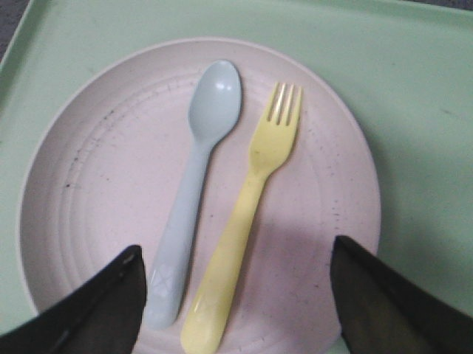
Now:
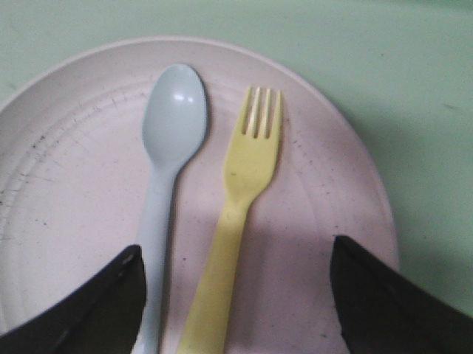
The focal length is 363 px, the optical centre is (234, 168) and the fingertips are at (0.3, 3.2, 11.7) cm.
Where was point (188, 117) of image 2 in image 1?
[226, 104]
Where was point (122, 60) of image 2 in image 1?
[178, 54]
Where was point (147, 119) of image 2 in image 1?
[193, 103]
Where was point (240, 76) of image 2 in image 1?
[271, 73]
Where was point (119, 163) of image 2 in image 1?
[168, 136]
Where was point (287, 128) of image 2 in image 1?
[305, 119]
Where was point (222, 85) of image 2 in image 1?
[256, 80]
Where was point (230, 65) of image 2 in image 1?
[264, 64]
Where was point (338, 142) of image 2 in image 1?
[344, 132]
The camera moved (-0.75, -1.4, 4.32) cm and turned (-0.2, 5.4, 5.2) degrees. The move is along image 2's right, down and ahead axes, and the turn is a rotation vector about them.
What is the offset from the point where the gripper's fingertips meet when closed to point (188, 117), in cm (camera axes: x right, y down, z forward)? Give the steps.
Same point in image 1: (226, 104)
Lens distortion: small, but the parallax is too slight for a reliable depth
Depth by eye ≈ 18.2 cm
Right of the camera = (x - centre x) * depth / focal length = (188 - 234) * 18.2 / 363 = -2.3 cm
Down from the camera = (y - centre y) * depth / focal length = (117 - 168) * 18.2 / 363 = -2.6 cm
From the fingertips = (right, down, depth) - fingertips = (-2.3, -2.6, 18.2) - (0.3, 3.2, 11.7) = (-2.6, -5.8, 6.5) cm
Would the fingertips close on that exact spot? no
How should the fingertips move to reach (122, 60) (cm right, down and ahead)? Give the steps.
Same point in image 1: (178, 54)
Lens distortion: small, but the parallax is too slight for a reliable depth
Depth by eye ≈ 18.8 cm
Right of the camera = (x - centre x) * depth / focal length = (122 - 234) * 18.8 / 363 = -5.8 cm
Down from the camera = (y - centre y) * depth / focal length = (60 - 168) * 18.8 / 363 = -5.6 cm
From the fingertips = (right, down, depth) - fingertips = (-5.8, -5.6, 18.8) - (0.3, 3.2, 11.7) = (-6.1, -8.8, 7.1) cm
Would the fingertips close on that exact spot? no
